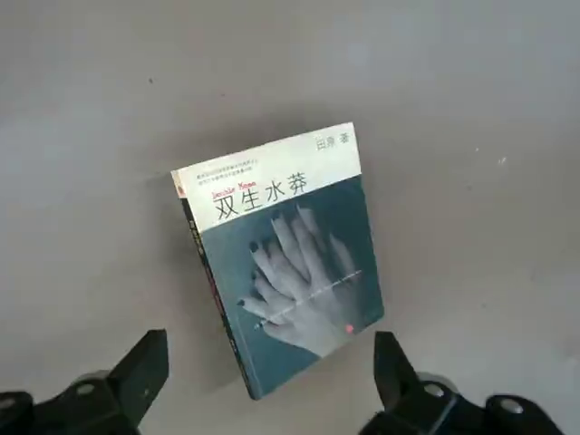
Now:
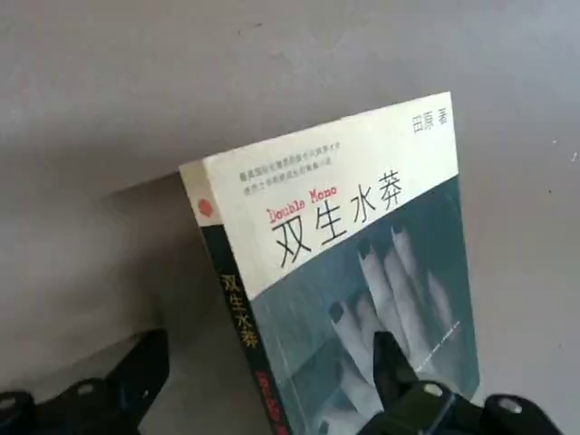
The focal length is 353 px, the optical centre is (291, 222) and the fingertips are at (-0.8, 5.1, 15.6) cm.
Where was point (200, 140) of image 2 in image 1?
[177, 157]
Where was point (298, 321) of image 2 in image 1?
[228, 247]
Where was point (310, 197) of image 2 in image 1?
[238, 186]
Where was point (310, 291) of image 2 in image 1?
[236, 233]
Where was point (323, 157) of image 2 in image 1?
[247, 166]
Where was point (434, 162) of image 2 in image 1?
[335, 167]
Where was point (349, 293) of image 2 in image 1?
[263, 238]
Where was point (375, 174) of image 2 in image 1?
[285, 174]
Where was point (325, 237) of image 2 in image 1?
[247, 207]
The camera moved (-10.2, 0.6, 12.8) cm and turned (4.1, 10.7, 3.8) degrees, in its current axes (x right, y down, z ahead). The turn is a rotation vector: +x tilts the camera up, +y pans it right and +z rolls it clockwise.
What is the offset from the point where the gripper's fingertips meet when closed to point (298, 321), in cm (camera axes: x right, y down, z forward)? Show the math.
Same point in image 1: (228, 247)
Lens distortion: small
Corrected for the turn = (228, 247) rotated by (-4.1, -10.7, -3.8) degrees = (159, 281)
Parallax in x = 159 − 298 = -139 px
Pixels from centre = 159 − 291 = -132 px
Depth = (focal length × move right − pixels from centre × move ahead) / parallax = (353 × (-10.2) − (-132) × 12.8) / (-139) = (-3600.6 − (-1689.6)) / (-139) = -1911 / (-139) = 13.7 cm
Right of the camera = (x − centre x) × depth / focal length = (298 − 291) × 13.7 / 353 = 0.3 cm
Down from the camera = (y − centre y) × depth / focal length = (321 − 222) × 13.7 / 353 = 3.8 cm
From the fingertips = (right, down, depth) − fingertips = (0.3, 3.8, 13.7) − (-0.8, 5.1, 15.6) = (1.1, -1.3, -1.9) cm
Would the fingertips close on that exact spot? maybe
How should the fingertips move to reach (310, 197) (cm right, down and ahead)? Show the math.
Same point in image 1: (238, 186)
Lens distortion: small
Corrected for the turn = (238, 186) rotated by (-4.1, -10.7, -3.8) degrees = (167, 216)
Parallax in x = 167 − 310 = -143 px
Pixels from centre = 167 − 291 = -124 px
Depth = (focal length × move right − pixels from centre × move ahead) / parallax = (353 × (-10.2) − (-124) × 12.8) / (-143) = (-3600.6 − (-1587.2)) / (-143) = -2013.4 / (-143) = 14.1 cm
Right of the camera = (x − centre x) × depth / focal length = (310 − 291) × 14.1 / 353 = 0.8 cm
Down from the camera = (y − centre y) × depth / focal length = (197 − 222) × 14.1 / 353 = -1.0 cm
From the fingertips = (right, down, depth) − fingertips = (0.8, -1.0, 14.1) − (-0.8, 5.1, 15.6) = (1.6, -6.1, -1.5) cm
Would the fingertips close on that exact spot? no
